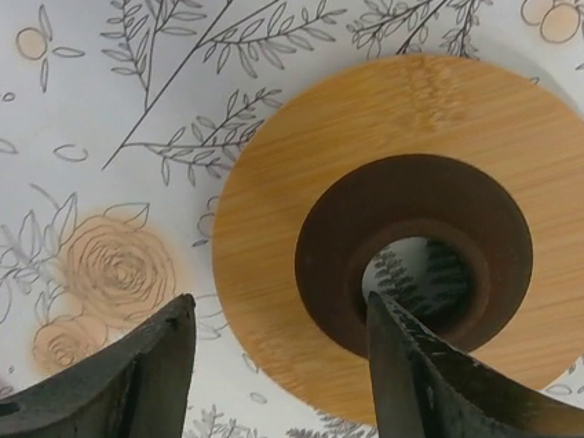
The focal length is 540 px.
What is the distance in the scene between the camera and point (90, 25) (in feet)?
0.516

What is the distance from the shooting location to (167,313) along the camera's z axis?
126 millimetres

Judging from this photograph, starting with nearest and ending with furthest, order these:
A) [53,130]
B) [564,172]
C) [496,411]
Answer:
1. [496,411]
2. [564,172]
3. [53,130]

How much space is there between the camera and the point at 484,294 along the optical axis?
0.159 m

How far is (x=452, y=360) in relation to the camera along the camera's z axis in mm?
95

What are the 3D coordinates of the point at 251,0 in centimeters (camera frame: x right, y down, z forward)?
(-1.1, -6.0, 15.1)

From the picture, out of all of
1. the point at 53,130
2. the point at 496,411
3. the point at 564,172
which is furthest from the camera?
the point at 53,130

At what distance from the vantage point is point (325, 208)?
155 mm

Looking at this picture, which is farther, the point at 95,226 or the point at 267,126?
the point at 95,226

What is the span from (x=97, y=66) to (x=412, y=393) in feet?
0.423

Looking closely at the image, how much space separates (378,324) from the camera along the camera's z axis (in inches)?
5.00

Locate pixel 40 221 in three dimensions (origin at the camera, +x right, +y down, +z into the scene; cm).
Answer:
(-8.5, 0.1, 18.0)

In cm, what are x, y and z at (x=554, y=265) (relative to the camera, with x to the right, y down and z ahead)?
(7.6, 1.3, 15.5)

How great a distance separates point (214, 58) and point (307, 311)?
0.264 ft

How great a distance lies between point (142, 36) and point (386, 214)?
8.7 cm

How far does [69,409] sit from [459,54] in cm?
13.1

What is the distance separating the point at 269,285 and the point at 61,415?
0.333 ft

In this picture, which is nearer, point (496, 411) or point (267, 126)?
point (496, 411)

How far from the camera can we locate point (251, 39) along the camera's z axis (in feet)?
0.506

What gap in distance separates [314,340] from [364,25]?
0.314ft

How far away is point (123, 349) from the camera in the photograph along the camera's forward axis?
0.102m

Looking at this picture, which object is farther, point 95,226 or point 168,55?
point 95,226

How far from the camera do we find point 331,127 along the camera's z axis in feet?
0.490
